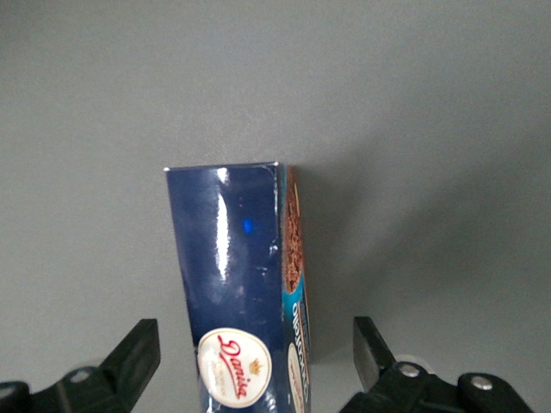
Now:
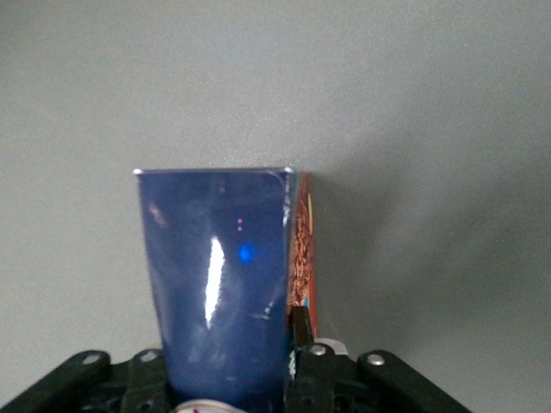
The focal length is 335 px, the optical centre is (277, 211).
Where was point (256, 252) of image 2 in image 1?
moved
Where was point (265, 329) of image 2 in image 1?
moved
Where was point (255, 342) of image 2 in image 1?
moved
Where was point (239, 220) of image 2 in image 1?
moved
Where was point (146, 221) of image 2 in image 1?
moved
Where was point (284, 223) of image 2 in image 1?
moved
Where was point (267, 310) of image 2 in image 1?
moved
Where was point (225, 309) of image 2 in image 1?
moved
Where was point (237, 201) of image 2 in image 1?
moved
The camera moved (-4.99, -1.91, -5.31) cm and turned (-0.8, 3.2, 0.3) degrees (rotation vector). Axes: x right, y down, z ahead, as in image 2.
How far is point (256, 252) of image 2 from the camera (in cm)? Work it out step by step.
Same point in image 1: it moved, so can't triangulate
Depth ≈ 9.7 cm
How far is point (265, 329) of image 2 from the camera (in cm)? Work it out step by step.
Same point in image 1: it moved, so can't triangulate
Depth ≈ 9.9 cm
